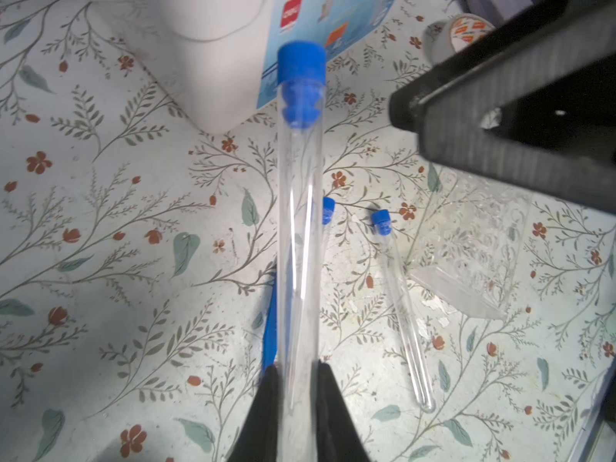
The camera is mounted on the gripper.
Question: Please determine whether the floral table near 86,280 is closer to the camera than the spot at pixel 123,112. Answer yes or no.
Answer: Yes.

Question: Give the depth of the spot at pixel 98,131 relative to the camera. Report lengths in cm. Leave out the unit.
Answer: 20.4

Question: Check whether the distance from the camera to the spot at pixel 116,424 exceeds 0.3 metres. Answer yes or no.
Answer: No.

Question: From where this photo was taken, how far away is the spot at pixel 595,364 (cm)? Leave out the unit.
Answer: 27.7

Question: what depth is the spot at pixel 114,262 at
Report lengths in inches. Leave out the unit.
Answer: 7.3

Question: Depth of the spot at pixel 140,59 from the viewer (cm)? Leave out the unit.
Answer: 21.6

